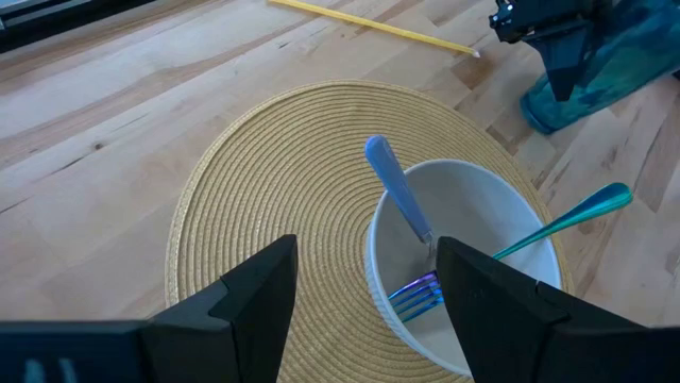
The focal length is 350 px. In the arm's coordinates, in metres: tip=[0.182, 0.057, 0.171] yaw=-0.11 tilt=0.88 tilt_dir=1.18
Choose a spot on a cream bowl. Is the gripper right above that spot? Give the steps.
Cream bowl: at (476, 210)
Where the gripper would land: (278, 328)
Error right in the picture ≈ 0.168 m
Error up in the picture ≈ 0.104 m
Picture right, in the arm's axes = (cos(yaw), sin(yaw)) = (cos(-0.11), sin(-0.11)) = (0.994, -0.110)
Picture up, in the arm's axes = (-sin(yaw), cos(yaw)) = (0.110, 0.994)
Move = error right × picture right + error up × picture up = 0.168 × (0.994, -0.110) + 0.104 × (0.110, 0.994) = (0.178, 0.085) m
New position = tip + move = (0.182, 0.057) + (0.178, 0.085) = (0.360, 0.142) m
Length of the move = √(0.178² + 0.085²) = 0.197 m
Lined up (within 0.02 m)? 0.197 ≥ 0.02, so no
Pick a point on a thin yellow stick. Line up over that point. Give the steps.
Thin yellow stick: at (371, 26)
Where the gripper would land: (278, 328)
Error right in the picture ≈ 0.087 m
Error up in the picture ≈ 0.379 m
Picture right, in the arm's axes = (cos(yaw), sin(yaw)) = (cos(-0.11), sin(-0.11)) = (0.994, -0.110)
Picture up, in the arm's axes = (-sin(yaw), cos(yaw)) = (0.110, 0.994)
Move = error right × picture right + error up × picture up = 0.087 × (0.994, -0.110) + 0.379 × (0.110, 0.994) = (0.128, 0.367) m
New position = tip + move = (0.182, 0.057) + (0.128, 0.367) = (0.310, 0.424) m
Length of the move = √(0.128² + 0.367²) = 0.389 m
Already lined up (within 0.02 m)? 0.389 ≥ 0.02, so no
